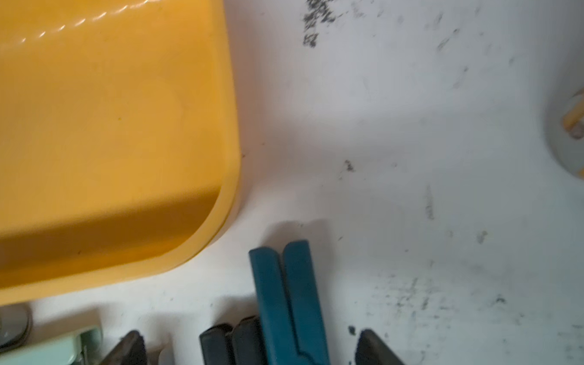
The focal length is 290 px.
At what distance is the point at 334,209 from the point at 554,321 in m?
0.131

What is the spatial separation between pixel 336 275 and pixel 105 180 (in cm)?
18.8

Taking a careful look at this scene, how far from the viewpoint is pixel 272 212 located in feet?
0.676

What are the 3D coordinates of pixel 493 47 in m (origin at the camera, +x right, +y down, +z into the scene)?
(0.139, -0.089, 0.226)

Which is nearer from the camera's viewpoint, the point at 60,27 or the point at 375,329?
the point at 375,329

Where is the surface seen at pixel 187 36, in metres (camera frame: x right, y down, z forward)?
(-0.091, -0.118, 0.239)

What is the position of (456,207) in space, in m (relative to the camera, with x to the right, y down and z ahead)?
(0.102, 0.015, 0.202)

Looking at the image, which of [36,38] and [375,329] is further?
[36,38]

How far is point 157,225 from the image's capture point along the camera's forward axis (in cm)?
20.5

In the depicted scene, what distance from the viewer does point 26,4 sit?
0.233 m

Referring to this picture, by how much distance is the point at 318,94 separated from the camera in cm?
22.5

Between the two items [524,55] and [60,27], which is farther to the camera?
[60,27]

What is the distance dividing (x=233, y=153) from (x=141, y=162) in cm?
12.4

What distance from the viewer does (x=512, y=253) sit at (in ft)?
0.638

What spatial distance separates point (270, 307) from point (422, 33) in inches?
8.36

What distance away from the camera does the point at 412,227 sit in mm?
201

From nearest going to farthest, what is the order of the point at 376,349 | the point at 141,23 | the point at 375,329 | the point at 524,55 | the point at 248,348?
the point at 376,349, the point at 248,348, the point at 375,329, the point at 524,55, the point at 141,23

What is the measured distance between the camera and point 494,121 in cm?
21.4

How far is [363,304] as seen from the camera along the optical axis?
0.191 meters

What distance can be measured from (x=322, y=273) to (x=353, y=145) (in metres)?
0.086

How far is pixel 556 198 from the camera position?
200 mm

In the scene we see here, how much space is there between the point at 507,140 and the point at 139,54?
0.285 m

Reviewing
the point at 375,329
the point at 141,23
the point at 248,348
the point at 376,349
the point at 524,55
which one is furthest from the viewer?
the point at 141,23
